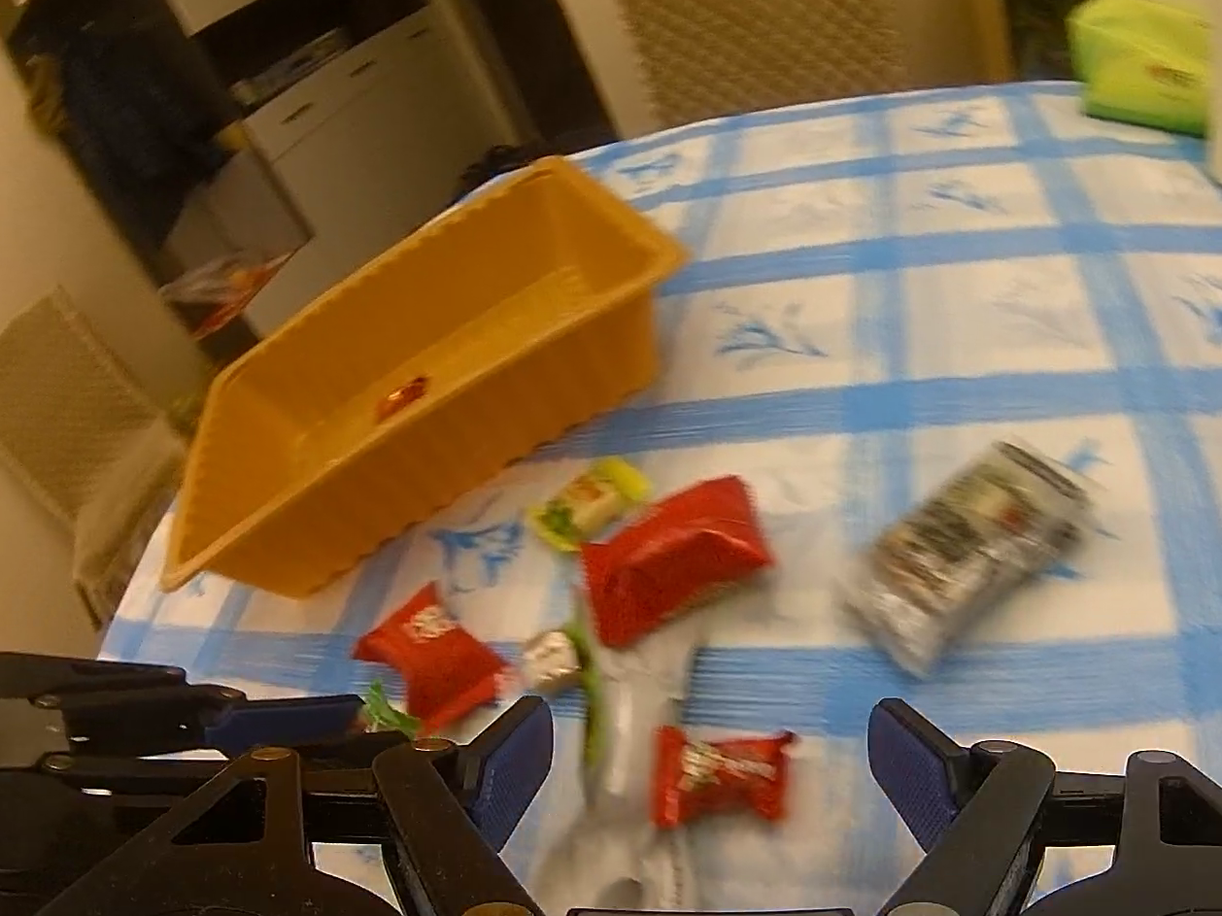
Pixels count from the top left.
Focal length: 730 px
Does the red snack packet at pixel 697,542 measure less than 2 cm from side to side?
Nope
how long the red snack packet at pixel 697,542 in real life
Answer in centimetres.
6.1
camera to the small red candy at pixel 724,774 distance pls
Answer in centimetres.
19.0
